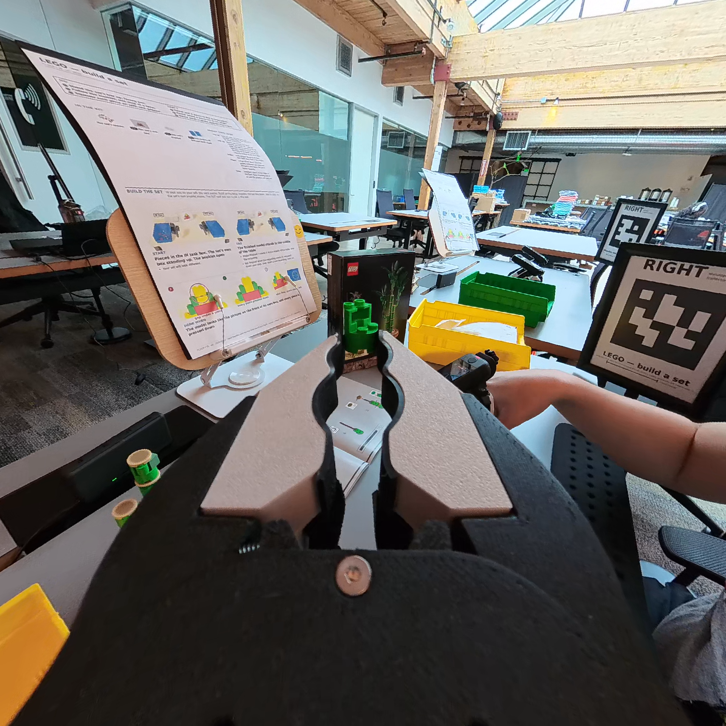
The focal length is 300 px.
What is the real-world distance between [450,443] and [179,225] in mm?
509

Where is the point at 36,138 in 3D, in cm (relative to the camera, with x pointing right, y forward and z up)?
(-305.6, 285.1, 209.7)

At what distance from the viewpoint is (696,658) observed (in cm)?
31.6

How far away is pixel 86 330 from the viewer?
2261 millimetres

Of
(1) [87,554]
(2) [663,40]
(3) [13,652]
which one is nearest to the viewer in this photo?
(3) [13,652]

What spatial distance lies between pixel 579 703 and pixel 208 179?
23.99 inches

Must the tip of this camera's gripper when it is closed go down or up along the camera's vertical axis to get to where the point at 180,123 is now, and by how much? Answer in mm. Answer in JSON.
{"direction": "up", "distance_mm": 355}

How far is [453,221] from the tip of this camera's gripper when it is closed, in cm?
164.0

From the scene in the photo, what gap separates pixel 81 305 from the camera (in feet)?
7.892

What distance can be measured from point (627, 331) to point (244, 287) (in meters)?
0.816

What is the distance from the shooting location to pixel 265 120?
4.355 metres

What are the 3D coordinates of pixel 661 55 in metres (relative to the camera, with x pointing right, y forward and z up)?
(4.048, 4.125, 4.161)

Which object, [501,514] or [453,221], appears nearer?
[501,514]

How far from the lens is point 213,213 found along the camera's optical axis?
1.566 feet

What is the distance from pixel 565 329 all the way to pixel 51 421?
2256 mm

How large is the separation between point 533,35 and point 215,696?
729.6cm

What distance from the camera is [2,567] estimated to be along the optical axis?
0.338m

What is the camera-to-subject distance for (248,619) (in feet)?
0.149

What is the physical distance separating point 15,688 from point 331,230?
2.807 meters

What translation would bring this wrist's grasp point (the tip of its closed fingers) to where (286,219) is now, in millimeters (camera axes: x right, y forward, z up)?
(-147, 436, 262)

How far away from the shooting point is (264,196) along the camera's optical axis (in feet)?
1.813

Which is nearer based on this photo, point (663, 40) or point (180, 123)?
point (180, 123)

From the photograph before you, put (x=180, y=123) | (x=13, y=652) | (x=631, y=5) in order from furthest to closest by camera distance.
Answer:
(x=631, y=5)
(x=180, y=123)
(x=13, y=652)

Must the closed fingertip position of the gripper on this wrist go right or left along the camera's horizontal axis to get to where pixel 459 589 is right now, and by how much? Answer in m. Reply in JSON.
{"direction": "right", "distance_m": 0.016}

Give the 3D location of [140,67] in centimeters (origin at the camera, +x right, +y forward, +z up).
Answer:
(-236.7, 324.0, 314.7)

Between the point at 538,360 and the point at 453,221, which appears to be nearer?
the point at 538,360

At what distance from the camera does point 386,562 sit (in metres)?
0.052
